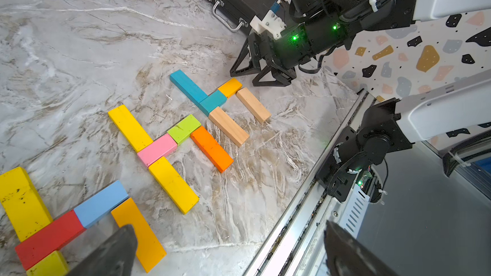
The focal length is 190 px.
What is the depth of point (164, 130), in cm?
35.6
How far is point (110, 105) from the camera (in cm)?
34.9
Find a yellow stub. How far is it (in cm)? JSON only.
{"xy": [124, 120], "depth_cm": 32.7}
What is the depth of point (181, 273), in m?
0.260
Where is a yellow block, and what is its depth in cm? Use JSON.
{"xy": [126, 213], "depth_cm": 26.3}
